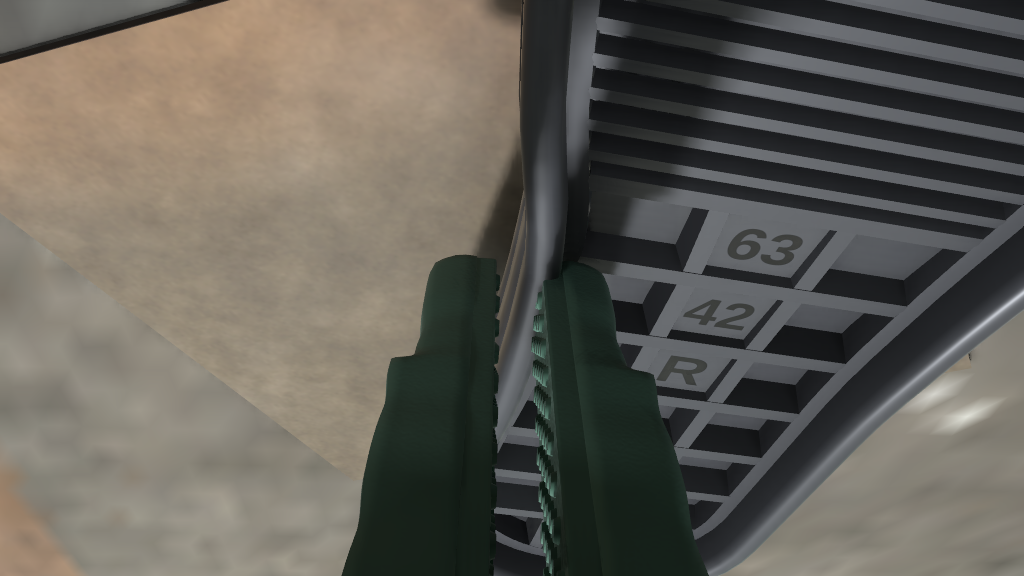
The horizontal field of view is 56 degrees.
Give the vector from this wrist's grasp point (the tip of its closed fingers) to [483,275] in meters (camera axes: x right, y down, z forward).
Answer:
(-0.005, -0.005, -0.011)

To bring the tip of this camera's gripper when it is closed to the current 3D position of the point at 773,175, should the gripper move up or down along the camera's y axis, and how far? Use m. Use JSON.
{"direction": "up", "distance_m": 0.020}

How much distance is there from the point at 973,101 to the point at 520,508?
146 millimetres

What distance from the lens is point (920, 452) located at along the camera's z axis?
0.341 metres

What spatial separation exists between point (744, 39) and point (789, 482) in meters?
0.116

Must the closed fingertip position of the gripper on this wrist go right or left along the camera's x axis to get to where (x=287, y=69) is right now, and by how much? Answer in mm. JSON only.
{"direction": "left", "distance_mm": 50}

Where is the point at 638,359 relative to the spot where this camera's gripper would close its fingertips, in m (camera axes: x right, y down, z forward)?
(0.024, 0.012, 0.022)

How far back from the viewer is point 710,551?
0.808 feet

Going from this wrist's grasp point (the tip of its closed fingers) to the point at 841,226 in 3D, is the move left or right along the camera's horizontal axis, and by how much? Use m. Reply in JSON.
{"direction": "right", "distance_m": 0.054}

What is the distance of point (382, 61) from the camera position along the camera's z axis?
0.685ft

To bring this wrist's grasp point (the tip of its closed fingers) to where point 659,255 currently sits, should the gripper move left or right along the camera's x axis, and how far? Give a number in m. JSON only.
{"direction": "right", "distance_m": 0.025}

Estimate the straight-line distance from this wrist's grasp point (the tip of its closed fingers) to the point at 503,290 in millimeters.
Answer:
22

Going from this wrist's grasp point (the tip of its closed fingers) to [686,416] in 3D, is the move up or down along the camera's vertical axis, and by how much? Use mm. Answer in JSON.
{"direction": "down", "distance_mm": 26}

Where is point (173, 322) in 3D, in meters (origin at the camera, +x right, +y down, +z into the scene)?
(-0.102, 0.010, 0.288)

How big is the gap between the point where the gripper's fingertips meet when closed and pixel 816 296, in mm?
55

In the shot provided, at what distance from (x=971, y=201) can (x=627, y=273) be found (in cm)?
5.8

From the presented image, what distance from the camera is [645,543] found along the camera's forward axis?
97 millimetres

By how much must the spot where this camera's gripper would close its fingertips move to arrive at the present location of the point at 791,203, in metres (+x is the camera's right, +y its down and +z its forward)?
(0.045, -0.016, -0.012)

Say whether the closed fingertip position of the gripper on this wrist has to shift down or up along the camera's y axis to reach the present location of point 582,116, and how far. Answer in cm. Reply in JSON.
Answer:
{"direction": "up", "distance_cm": 2.8}

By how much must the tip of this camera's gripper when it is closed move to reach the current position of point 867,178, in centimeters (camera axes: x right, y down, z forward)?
(5.7, -2.0, -1.3)
